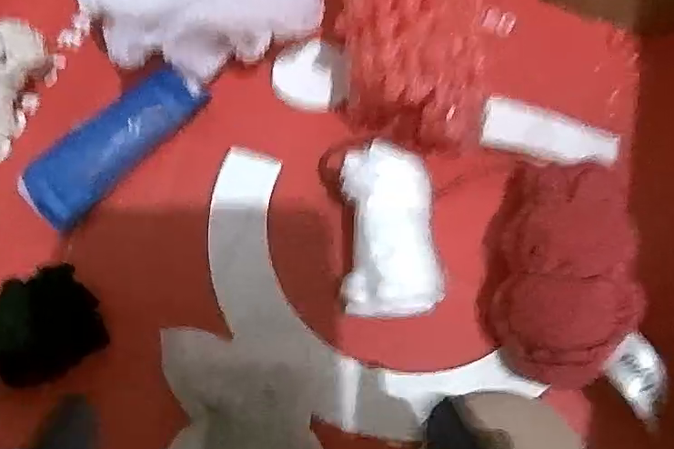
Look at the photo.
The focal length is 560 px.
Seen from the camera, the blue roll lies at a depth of 190 mm.
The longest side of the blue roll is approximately 72 mm.
